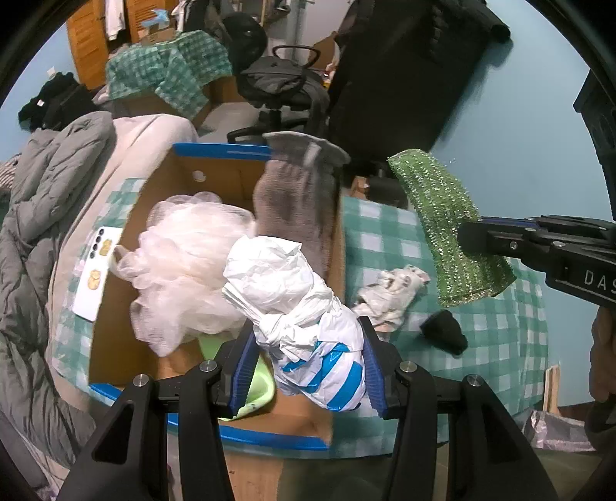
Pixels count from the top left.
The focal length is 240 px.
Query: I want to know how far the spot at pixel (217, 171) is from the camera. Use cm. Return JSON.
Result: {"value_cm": 30.4}
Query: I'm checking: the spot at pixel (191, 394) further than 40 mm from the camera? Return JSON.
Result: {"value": true}
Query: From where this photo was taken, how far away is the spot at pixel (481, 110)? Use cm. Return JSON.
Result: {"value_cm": 56.1}
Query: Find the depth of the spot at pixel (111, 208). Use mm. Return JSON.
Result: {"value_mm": 324}
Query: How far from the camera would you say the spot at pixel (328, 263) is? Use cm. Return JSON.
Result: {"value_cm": 26.2}
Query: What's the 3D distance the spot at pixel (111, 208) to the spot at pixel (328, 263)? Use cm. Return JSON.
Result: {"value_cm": 40.7}
